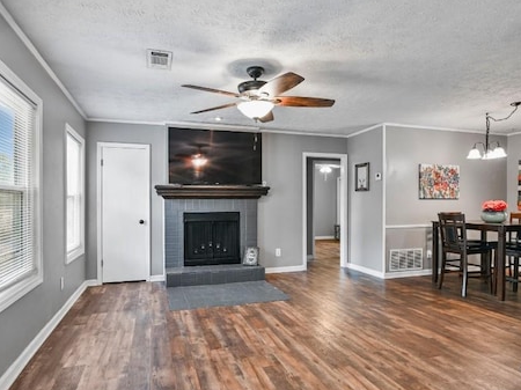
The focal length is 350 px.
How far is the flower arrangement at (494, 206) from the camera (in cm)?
454.7
